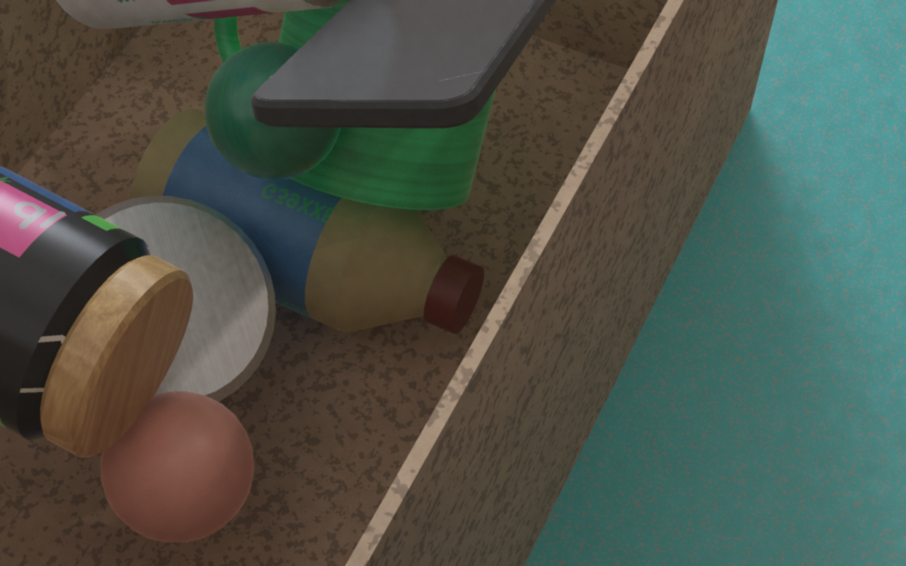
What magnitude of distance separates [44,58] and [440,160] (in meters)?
0.21

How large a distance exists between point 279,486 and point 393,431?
51 millimetres

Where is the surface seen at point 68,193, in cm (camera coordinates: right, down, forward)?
(-18.0, -4.2, 62.8)

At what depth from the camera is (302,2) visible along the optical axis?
1.462 ft

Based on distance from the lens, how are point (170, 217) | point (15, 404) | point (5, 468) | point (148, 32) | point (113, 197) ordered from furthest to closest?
point (148, 32)
point (113, 197)
point (5, 468)
point (170, 217)
point (15, 404)

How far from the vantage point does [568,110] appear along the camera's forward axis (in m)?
0.65

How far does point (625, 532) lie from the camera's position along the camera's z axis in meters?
0.53

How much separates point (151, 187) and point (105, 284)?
5.88 inches

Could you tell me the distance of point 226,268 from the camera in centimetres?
51.8

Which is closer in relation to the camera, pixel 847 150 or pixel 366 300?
pixel 366 300

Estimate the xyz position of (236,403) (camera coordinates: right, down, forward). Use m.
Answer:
(-0.091, 0.051, 0.566)

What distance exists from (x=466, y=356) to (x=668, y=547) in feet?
0.78

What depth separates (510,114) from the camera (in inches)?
25.56

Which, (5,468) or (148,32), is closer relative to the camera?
(5,468)

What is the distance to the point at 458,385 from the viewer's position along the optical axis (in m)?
0.32

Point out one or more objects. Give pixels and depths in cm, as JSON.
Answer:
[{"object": "jar", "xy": [80, 320], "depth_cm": 40.8}]

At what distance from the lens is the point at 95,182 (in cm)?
63.2

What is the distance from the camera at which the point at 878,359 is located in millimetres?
575
